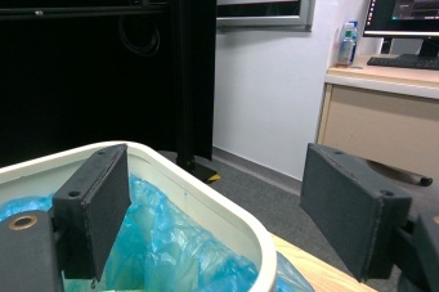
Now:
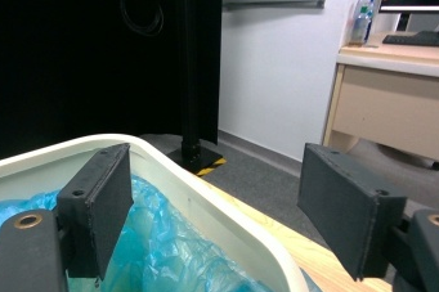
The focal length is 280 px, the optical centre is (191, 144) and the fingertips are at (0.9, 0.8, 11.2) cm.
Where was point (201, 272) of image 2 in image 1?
[195, 252]
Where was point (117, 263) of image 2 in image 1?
[121, 254]
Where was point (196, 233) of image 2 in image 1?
[191, 222]
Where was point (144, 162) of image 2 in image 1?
[146, 165]
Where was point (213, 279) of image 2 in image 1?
[204, 256]
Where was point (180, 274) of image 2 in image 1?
[178, 257]
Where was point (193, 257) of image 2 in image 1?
[189, 242]
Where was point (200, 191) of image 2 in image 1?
[196, 184]
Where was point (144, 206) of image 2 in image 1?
[146, 204]
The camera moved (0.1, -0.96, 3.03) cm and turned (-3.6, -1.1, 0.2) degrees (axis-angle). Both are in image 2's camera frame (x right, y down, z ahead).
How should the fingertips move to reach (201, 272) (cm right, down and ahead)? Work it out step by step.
Match in image 1: (195, 252)
Lens distortion: small
Corrected for the turn = (195, 252) rotated by (3.6, 1.1, -0.2) degrees = (201, 232)
Parallax in y = 232 - 272 = -40 px
Pixels from centre = 232 - 144 = 88 px
Depth = (focal length * move down - pixels from centre * move ahead) / parallax = (280 * (-0.96) - 88 * 3.03) / (-40) = (-268.8 - 266.64) / (-40) = -535.44 / (-40) = 13.4 cm
Right of the camera = (x - centre x) * depth / focal length = (201 - 191) * 13.4 / 280 = 0.5 cm
Down from the camera = (y - centre y) * depth / focal length = (272 - 144) * 13.4 / 280 = 6.1 cm
From the fingertips = (right, down, depth) - fingertips = (0.5, 6.1, 13.4) - (0.9, 0.8, 11.2) = (-0.4, 5.3, 2.2) cm
Is that point where the fingertips would close? no
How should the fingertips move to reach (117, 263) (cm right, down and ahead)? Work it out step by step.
Match in image 1: (121, 254)
Lens distortion: small
Corrected for the turn = (121, 254) rotated by (3.6, 1.1, -0.2) degrees = (129, 234)
Parallax in y = 234 - 263 = -29 px
Pixels from centre = 234 - 144 = 90 px
Depth = (focal length * move down - pixels from centre * move ahead) / parallax = (280 * (-0.96) - 90 * 3.03) / (-29) = (-268.8 - 272.7) / (-29) = -541.5 / (-29) = 18.7 cm
Right of the camera = (x - centre x) * depth / focal length = (117 - 191) * 18.7 / 280 = -4.9 cm
Down from the camera = (y - centre y) * depth / focal length = (263 - 144) * 18.7 / 280 = 7.9 cm
From the fingertips = (right, down, depth) - fingertips = (-4.9, 7.9, 18.7) - (0.9, 0.8, 11.2) = (-5.8, 7.1, 7.5) cm
Is that point where the fingertips would close? no
